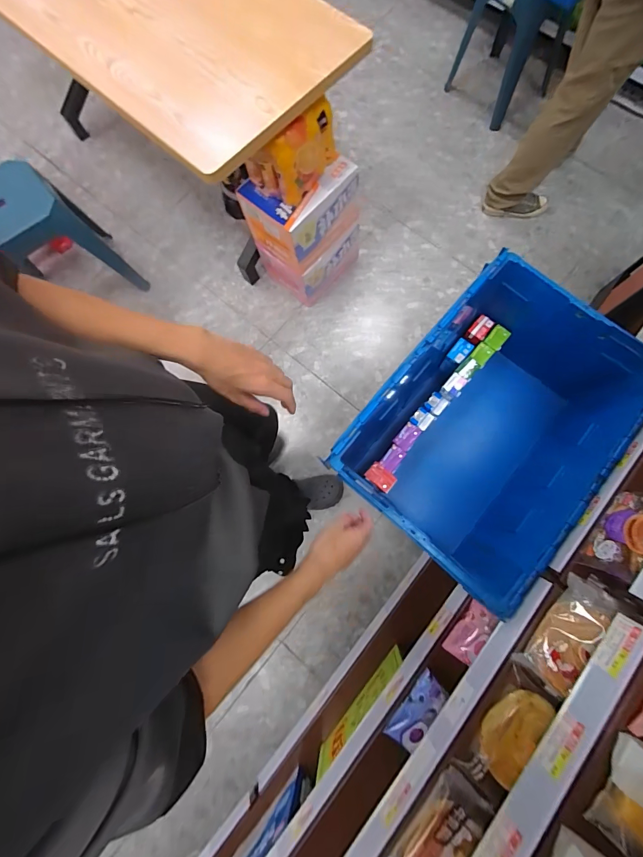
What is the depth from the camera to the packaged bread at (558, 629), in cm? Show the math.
Opposite edges: (600, 585), (535, 679)
Physical size across the view: about 17.4 cm
Apparent size = sqrt((600 - 535)^2 + (679 - 585)^2) = 114 px
Focal length: about 370 px
Depth = focal length * physical size / apparent size = 370 * 17.4 / 114 = 56.5 cm
